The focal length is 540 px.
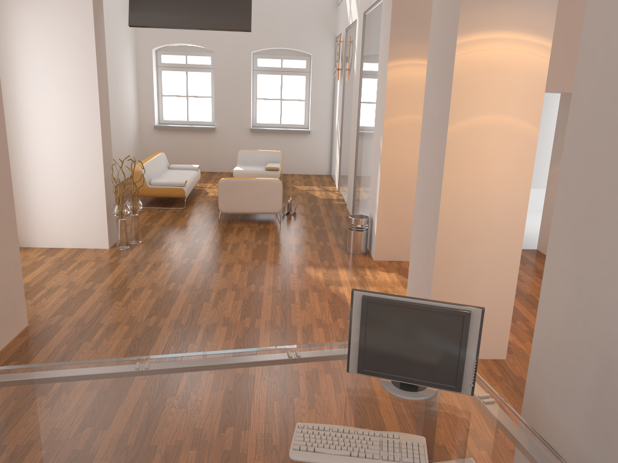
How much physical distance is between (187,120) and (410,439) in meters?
11.2

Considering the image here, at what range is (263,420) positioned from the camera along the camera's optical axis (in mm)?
2005

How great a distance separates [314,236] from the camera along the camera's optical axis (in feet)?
23.8

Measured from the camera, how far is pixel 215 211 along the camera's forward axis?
27.7 ft

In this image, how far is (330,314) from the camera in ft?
15.6

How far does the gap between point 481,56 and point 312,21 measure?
8.65 metres

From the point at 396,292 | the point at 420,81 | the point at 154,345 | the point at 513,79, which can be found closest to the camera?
the point at 513,79

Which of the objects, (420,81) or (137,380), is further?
(420,81)

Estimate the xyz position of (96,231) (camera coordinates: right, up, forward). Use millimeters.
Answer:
(-2507, 4, 6326)

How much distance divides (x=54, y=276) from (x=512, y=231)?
4.38m

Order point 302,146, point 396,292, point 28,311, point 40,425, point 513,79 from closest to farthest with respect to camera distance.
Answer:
point 40,425 → point 513,79 → point 28,311 → point 396,292 → point 302,146

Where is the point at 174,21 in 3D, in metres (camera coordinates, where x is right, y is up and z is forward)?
(-1.54, 2.40, 6.11)

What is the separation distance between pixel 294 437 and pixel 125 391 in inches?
29.4

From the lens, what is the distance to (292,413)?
6.74 feet

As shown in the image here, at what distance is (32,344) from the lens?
13.3ft

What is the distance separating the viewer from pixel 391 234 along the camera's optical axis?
6.24m

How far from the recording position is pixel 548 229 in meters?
6.71

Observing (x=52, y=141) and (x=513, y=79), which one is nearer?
(x=513, y=79)

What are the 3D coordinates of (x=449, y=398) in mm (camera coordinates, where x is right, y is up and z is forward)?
(578, -684, 2193)

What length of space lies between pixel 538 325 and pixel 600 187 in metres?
0.70

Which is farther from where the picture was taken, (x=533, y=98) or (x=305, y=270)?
(x=305, y=270)

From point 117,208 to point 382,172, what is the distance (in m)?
3.09

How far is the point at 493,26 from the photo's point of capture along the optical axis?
3442 millimetres
